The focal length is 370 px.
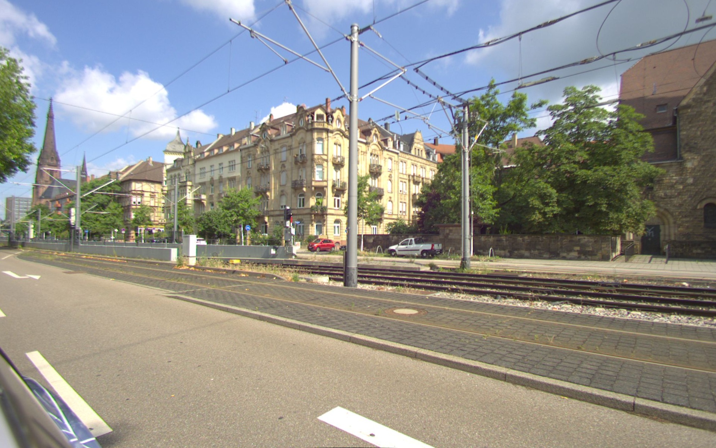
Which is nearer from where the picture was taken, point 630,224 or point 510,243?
point 630,224

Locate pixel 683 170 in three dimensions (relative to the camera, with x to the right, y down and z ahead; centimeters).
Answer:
(2388, -367, 2682)

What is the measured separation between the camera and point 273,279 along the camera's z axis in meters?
12.2

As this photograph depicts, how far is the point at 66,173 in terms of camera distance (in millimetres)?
30190

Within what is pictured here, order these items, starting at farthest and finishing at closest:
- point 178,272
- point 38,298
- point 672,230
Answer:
point 672,230, point 178,272, point 38,298

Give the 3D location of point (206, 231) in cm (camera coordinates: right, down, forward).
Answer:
(-2235, 124, 5705)

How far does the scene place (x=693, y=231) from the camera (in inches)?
1040

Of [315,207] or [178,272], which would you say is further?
[315,207]

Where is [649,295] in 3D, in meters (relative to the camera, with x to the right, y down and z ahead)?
(7.92, 1.90, 9.92)

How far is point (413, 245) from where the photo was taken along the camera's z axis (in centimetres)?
2904

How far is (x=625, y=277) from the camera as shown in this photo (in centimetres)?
1324

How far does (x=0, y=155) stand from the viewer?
120ft

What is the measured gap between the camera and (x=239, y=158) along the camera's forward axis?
63567 millimetres

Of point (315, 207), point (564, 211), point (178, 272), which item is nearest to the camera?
point (178, 272)

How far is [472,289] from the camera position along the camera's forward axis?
1008 cm

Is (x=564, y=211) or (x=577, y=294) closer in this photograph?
(x=577, y=294)

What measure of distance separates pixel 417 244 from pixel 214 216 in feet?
127

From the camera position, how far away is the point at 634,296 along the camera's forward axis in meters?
9.04

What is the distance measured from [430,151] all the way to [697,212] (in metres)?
53.2

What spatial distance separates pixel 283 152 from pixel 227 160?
1539 centimetres

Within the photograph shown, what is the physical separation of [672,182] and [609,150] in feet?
22.5

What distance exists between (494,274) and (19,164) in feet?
159

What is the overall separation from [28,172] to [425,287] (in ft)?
161
